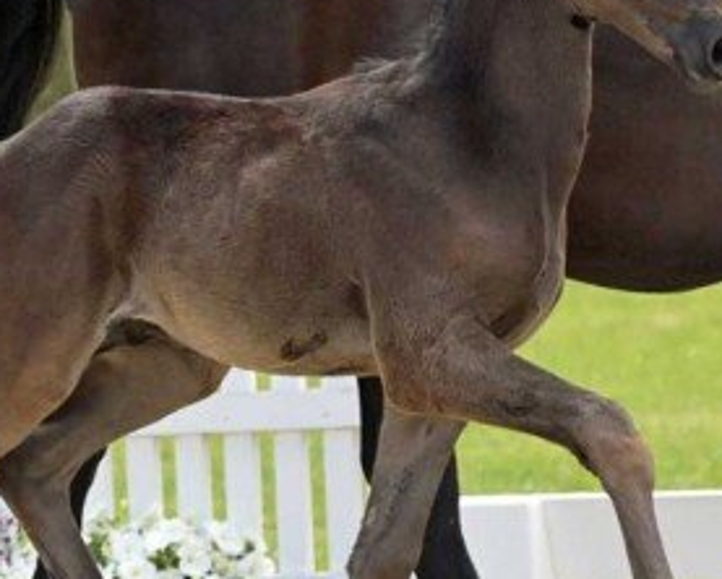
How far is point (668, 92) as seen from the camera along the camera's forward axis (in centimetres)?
1271

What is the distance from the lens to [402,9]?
13095mm

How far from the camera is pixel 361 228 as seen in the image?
36.8 ft

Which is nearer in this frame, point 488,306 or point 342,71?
point 488,306

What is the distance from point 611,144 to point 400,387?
1769mm

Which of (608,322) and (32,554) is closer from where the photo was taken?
(32,554)

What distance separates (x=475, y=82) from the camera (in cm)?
1126

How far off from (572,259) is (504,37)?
1803 millimetres

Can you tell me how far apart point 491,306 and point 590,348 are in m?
14.7

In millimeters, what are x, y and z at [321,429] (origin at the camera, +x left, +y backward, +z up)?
(86, -15024, -307)

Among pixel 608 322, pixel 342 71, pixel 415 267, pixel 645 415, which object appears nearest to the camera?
pixel 415 267

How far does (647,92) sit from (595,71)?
10cm

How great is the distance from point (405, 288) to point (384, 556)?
94cm

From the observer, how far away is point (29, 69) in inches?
569

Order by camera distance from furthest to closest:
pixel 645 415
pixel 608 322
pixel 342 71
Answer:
1. pixel 608 322
2. pixel 645 415
3. pixel 342 71

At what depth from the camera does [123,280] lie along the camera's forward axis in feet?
38.2

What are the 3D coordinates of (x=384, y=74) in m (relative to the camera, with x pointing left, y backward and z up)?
(-0.04, -11.62, 0.37)

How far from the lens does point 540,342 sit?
25.7 m

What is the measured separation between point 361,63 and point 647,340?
1431 centimetres

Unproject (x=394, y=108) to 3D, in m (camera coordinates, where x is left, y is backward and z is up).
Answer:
(-0.06, -11.38, 0.30)

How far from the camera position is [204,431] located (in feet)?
50.3

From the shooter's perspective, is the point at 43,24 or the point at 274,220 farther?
the point at 43,24

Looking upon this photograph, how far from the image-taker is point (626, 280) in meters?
13.0
